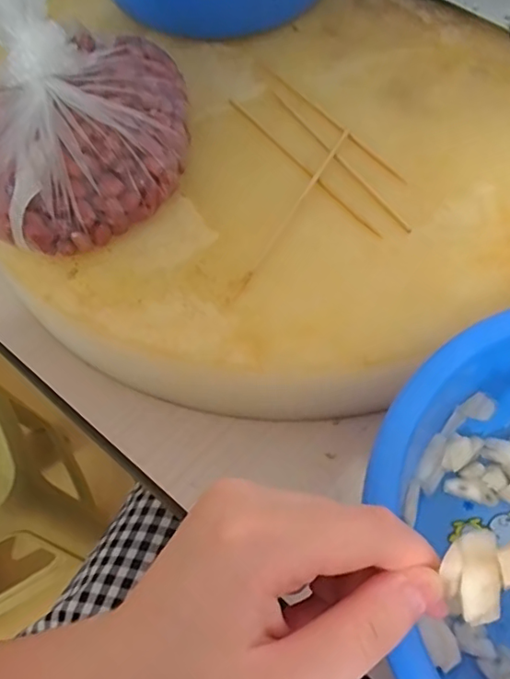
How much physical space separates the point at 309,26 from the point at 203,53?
7.7 cm

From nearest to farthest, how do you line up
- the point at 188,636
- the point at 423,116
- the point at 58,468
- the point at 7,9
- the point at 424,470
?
the point at 188,636
the point at 424,470
the point at 7,9
the point at 423,116
the point at 58,468

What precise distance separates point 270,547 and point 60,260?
205 millimetres

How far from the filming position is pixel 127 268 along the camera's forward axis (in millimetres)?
300

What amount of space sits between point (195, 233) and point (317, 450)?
136mm

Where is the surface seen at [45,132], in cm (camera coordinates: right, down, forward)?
(-10.8, -10.6, 29.7)

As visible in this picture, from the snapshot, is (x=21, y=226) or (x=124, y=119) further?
(x=124, y=119)

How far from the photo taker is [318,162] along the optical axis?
332 millimetres

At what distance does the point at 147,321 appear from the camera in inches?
10.96

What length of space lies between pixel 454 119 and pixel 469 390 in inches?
7.43

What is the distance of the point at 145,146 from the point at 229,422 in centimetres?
15.4

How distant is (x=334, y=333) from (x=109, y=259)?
127mm

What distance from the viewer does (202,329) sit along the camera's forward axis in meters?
0.276

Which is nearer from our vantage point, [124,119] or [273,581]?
[273,581]

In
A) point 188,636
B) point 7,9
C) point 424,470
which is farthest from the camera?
point 7,9

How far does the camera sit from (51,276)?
29.4 centimetres

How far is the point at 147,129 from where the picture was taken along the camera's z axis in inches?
12.22

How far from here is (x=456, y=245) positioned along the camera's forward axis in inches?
11.89

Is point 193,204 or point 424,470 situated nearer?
point 424,470

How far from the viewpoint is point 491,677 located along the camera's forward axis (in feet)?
0.765

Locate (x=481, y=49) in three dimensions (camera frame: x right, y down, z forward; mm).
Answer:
(152, -194, 393)

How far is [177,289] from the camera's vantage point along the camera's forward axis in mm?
291

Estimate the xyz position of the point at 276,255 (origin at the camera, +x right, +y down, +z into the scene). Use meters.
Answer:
(0.011, -0.043, 0.295)
